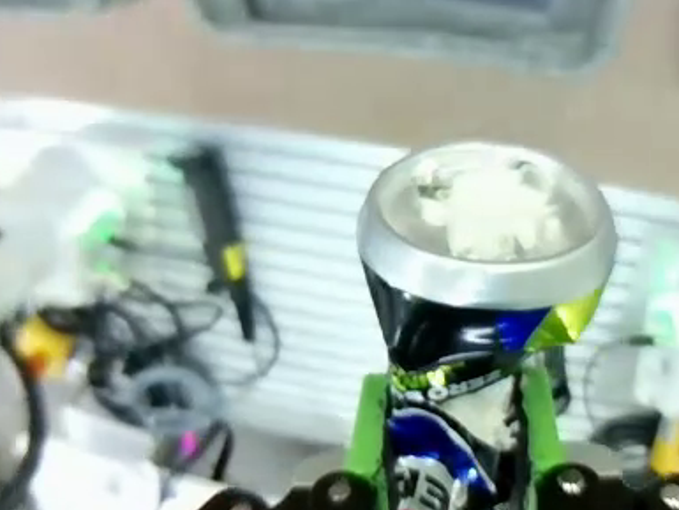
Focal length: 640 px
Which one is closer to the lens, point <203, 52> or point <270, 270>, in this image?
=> point <203, 52>
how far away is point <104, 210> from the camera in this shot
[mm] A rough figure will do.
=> approximately 755 mm
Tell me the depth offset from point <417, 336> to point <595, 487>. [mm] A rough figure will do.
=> approximately -25 mm
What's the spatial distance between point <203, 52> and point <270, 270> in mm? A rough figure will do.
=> approximately 334 mm
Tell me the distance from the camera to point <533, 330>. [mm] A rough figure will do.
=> approximately 118 mm
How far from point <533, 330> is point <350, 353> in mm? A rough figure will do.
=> approximately 717 mm
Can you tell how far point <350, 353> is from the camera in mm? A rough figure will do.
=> approximately 826 mm
